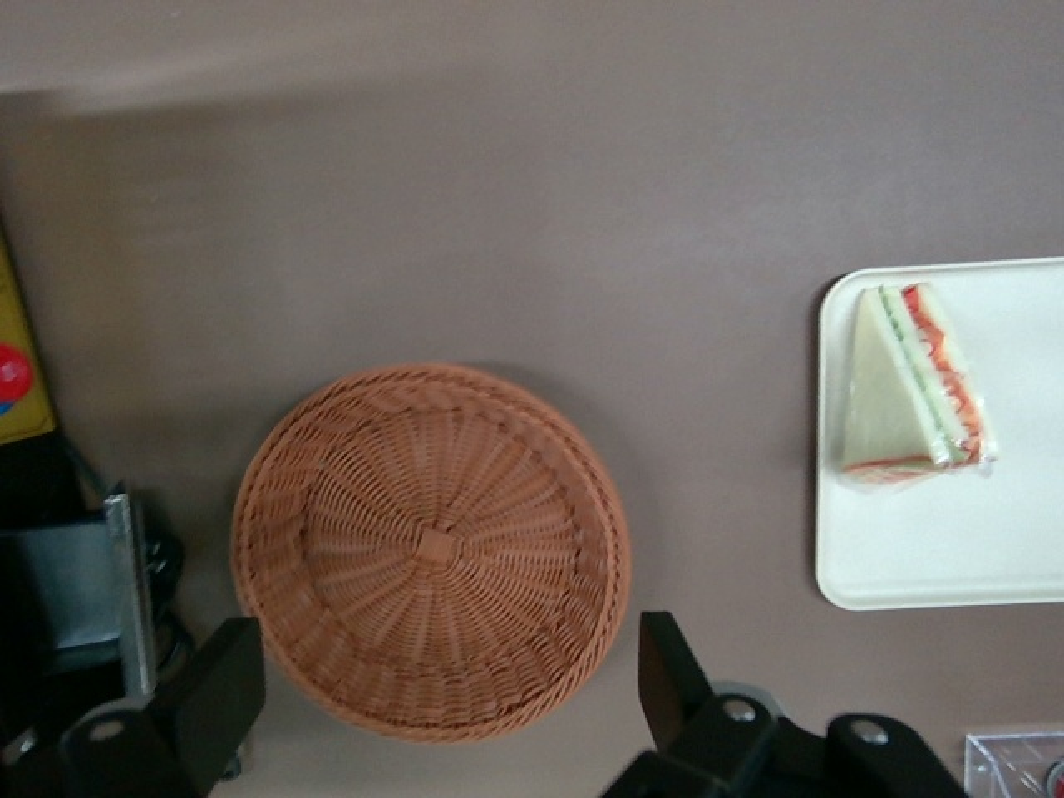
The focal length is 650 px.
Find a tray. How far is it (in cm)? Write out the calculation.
Location: (981, 549)
Edge pixels: (939, 265), (939, 605)
Apparent size = 605 - 265 = 340 px
True size ≈ 26.8 cm
Distance from the camera = focal length · true size / apparent size = 650 · 26.8 / 340 = 51.2 cm
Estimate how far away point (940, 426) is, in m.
0.406
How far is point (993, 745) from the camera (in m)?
0.534
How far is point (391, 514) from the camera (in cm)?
50.9
